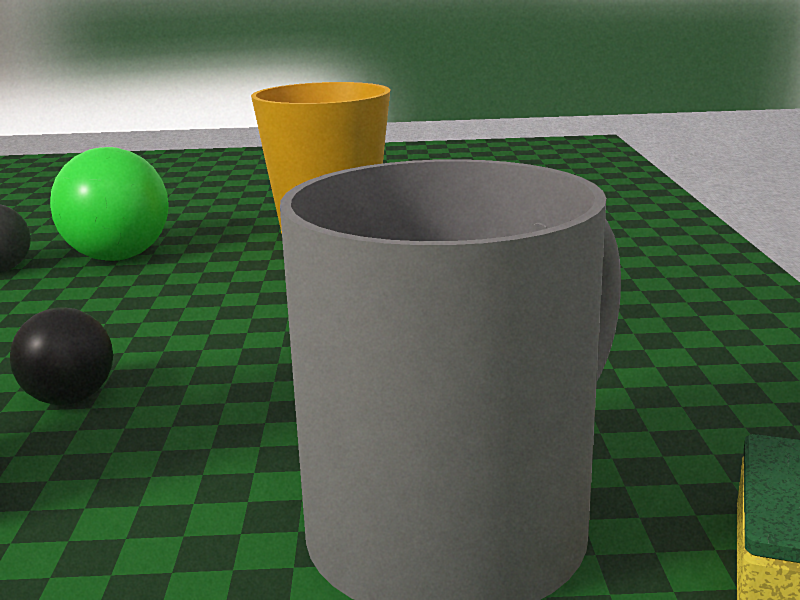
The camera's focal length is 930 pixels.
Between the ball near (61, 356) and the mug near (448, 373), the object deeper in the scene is the ball.
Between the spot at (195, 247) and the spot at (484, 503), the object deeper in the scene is the spot at (195, 247).
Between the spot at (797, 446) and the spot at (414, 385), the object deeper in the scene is the spot at (797, 446).
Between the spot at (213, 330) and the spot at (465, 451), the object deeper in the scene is the spot at (213, 330).
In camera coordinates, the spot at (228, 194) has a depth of 69.9 cm.
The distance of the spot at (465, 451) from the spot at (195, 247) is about 37.7 cm.
